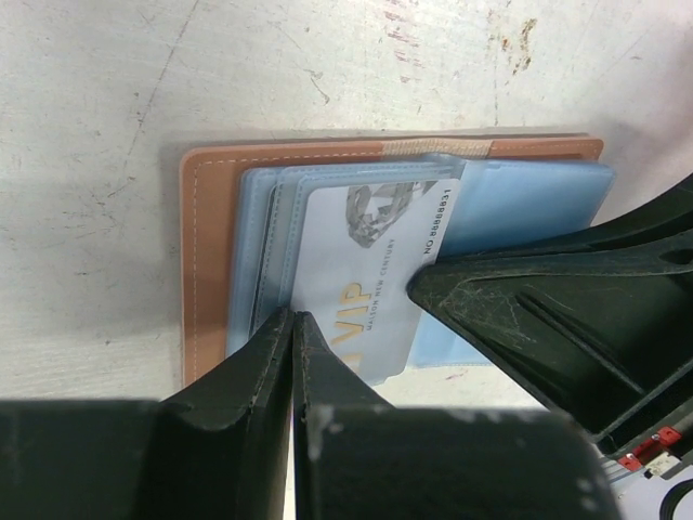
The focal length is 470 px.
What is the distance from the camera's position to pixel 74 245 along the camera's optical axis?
0.374ft

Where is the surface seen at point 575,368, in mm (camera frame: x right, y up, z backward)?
(80, -38, -169)

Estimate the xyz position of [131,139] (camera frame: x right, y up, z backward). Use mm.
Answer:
(-51, 29, -107)

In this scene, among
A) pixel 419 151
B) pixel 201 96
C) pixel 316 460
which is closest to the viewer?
pixel 316 460

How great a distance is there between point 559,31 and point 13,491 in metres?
0.177

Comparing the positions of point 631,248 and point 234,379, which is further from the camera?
point 631,248

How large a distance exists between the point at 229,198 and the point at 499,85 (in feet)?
0.309

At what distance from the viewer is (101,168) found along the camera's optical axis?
107mm

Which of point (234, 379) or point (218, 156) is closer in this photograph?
point (234, 379)

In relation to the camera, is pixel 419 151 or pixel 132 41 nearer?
pixel 132 41

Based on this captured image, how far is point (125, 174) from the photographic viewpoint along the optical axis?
0.364ft

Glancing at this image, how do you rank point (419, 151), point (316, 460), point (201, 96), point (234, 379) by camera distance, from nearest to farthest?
point (316, 460)
point (234, 379)
point (201, 96)
point (419, 151)

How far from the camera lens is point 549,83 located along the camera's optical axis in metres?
0.165

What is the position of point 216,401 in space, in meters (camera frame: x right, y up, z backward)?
(-0.021, -0.023, -0.075)

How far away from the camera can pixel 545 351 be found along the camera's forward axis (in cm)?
16.8

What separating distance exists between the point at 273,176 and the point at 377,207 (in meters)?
0.035

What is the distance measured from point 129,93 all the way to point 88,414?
0.091 m

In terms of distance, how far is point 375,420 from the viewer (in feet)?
0.105

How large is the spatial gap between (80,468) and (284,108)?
108 mm

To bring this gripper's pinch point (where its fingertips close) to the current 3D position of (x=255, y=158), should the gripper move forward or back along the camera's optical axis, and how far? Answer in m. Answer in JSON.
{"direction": "back", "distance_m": 0.025}

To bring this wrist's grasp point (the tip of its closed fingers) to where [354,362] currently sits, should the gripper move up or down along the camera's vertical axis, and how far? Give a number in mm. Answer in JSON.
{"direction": "down", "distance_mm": 20}

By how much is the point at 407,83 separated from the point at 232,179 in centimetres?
5.8

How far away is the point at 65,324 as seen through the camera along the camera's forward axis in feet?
0.410

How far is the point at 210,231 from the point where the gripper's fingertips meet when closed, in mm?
40

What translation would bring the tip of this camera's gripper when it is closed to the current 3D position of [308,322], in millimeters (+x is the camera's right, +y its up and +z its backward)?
(6, 2, 21)

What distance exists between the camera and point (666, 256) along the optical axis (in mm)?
150

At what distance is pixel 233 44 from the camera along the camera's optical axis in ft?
0.351
